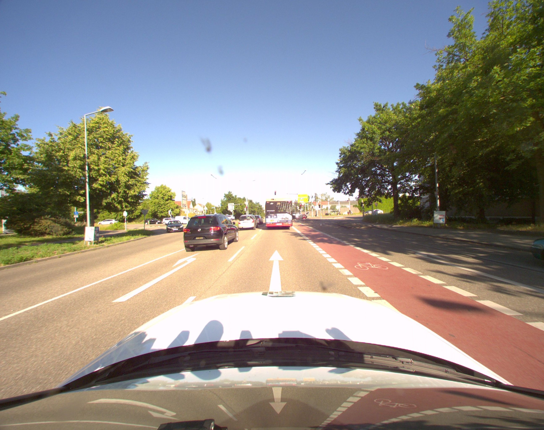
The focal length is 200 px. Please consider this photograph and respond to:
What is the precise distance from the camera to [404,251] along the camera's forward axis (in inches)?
310

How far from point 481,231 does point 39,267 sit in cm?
2117

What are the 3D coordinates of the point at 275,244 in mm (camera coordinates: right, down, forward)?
(-30, 1550, 10367)

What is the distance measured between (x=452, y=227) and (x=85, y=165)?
2426 cm

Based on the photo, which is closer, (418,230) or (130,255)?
(130,255)

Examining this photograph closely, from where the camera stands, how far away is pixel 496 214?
62.0ft

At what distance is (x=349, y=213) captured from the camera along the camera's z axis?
61832mm

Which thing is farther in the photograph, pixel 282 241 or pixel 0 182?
pixel 0 182

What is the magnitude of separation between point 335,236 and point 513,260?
26.2ft

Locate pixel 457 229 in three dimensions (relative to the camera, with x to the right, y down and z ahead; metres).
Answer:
(11.78, 0.98, 13.21)

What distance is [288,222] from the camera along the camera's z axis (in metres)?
19.0

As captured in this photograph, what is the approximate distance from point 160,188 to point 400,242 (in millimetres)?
72625

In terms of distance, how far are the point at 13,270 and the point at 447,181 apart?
24131 mm

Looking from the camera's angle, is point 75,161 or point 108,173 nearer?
point 75,161

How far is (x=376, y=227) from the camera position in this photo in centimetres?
1806

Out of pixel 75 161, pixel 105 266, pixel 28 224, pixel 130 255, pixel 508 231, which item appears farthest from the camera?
pixel 28 224

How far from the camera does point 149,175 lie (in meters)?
16.3

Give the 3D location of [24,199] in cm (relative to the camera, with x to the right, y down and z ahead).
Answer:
(-2596, -141, 2105)

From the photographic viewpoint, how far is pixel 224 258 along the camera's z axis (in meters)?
7.41

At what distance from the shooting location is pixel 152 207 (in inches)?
2515

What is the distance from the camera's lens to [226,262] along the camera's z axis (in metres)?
6.74

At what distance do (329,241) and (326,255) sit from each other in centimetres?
377

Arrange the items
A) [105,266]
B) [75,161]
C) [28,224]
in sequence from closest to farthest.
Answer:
[105,266] < [75,161] < [28,224]
